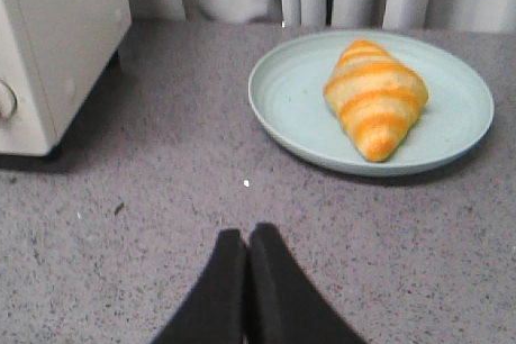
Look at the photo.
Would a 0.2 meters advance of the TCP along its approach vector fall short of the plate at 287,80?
Yes.
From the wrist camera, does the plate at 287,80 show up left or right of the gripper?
Right.
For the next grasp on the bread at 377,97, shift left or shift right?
Right.
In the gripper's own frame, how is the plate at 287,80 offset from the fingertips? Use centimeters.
Right 4.0 centimeters, down 7.7 centimeters, forward 40.0 centimeters.
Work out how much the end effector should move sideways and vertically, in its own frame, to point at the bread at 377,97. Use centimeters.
Right 10.4 centimeters, down 6.6 centimeters.
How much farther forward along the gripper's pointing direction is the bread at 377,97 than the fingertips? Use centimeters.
31.3 centimeters.
